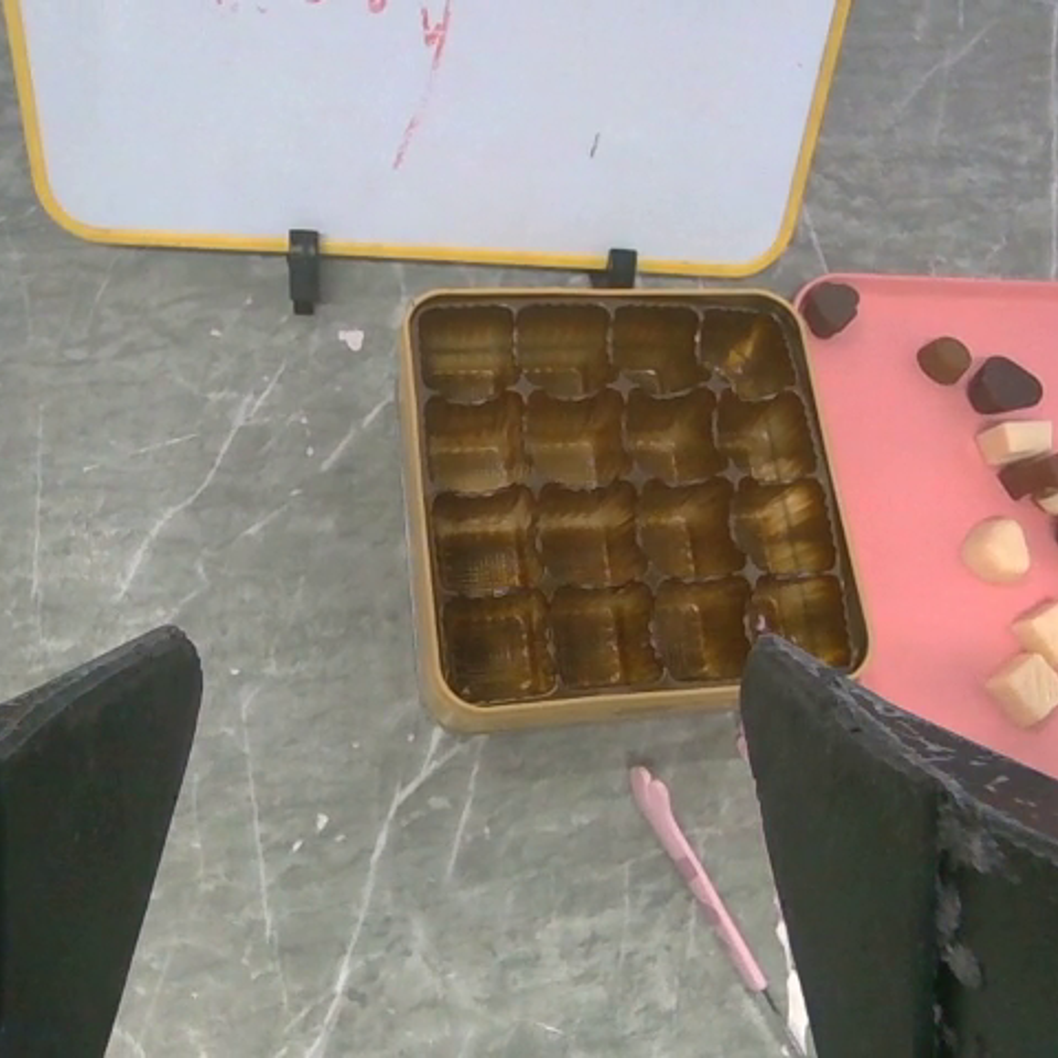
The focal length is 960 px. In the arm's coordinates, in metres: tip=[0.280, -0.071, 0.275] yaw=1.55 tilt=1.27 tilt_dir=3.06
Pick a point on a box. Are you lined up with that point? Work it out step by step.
Box: pixel (470, 662)
Where the gripper would land, going straight down: (361, 805)
Offset right in the image ≈ 0.041 m
Offset up in the image ≈ 0.059 m
Image right, in the arm's axes = (cos(yaw), sin(yaw)) = (cos(1.55), sin(1.55)) = (0.021, 1.000)
Image up, in the arm's axes = (-sin(yaw), cos(yaw)) = (-1.000, 0.021)
Move = offset right × image right + offset up × image up = 0.041 × (0.021, 1.000) + 0.059 × (-1.000, 0.021) = (-0.058, 0.042) m
New position = tip + move = (0.280, -0.071) + (-0.058, 0.042) = (0.222, -0.029) m
Length of the move = √((-0.058)² + 0.042²) = 0.072 m
Lined up (within 0.02 m)? 0.072 ≥ 0.02, so no
